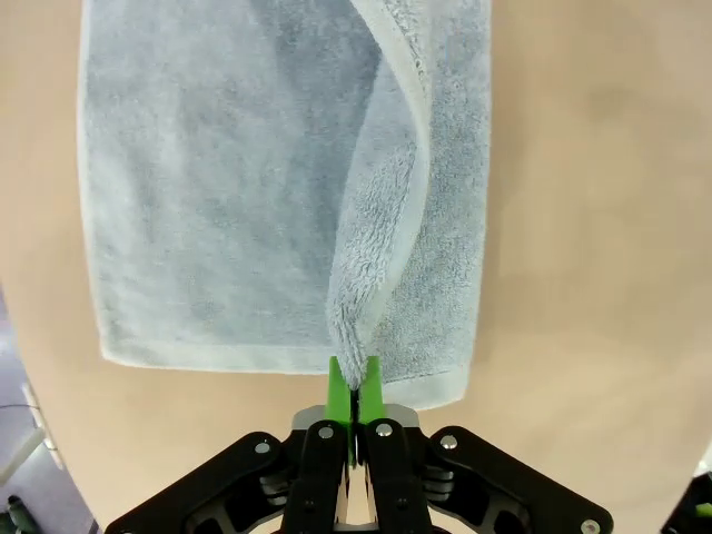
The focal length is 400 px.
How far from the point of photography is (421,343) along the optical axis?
0.198 metres

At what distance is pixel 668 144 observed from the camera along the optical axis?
0.176 metres

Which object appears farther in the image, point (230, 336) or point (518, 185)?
point (230, 336)

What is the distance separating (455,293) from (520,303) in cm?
4.2

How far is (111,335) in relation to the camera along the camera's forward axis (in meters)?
0.222

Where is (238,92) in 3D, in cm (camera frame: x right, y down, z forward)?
(-5.7, -8.9, 17.9)

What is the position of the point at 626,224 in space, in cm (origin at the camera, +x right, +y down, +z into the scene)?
(15.5, -2.8, 19.2)

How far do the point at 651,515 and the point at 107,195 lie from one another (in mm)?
531

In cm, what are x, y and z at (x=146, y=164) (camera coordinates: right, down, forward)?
(-11.1, -5.9, 19.0)

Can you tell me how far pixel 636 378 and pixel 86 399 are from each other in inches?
15.39

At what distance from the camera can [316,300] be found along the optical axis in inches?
8.26

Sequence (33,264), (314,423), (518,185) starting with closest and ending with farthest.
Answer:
(314,423), (518,185), (33,264)

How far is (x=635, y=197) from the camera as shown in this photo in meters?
0.187

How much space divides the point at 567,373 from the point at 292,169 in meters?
0.200

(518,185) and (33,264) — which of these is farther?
(33,264)

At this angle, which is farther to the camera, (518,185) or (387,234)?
(518,185)

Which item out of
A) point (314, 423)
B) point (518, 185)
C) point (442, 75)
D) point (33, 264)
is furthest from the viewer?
point (33, 264)

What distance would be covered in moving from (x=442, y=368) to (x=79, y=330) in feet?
0.752

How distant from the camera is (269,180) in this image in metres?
0.192

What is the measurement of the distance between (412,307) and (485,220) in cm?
5.7

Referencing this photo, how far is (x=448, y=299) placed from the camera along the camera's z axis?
19.6 cm

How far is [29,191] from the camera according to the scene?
19.6 centimetres

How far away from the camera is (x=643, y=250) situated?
0.196 meters
